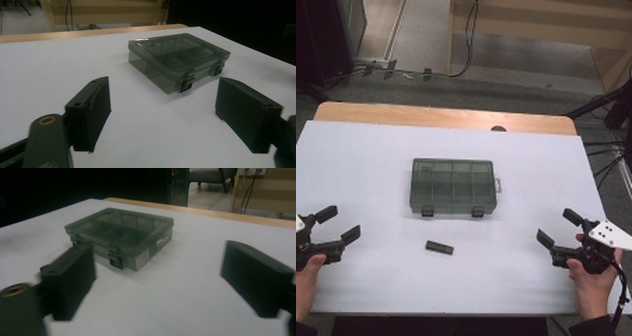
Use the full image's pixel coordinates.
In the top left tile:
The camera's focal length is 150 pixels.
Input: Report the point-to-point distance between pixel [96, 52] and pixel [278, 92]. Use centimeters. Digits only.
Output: 41.7
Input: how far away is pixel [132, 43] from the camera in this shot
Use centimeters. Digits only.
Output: 30.3
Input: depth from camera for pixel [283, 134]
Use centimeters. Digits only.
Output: 6.4
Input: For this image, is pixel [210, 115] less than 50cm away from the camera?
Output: yes
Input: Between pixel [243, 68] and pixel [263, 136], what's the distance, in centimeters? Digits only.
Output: 39.5
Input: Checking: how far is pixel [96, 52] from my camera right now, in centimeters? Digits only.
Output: 34.9
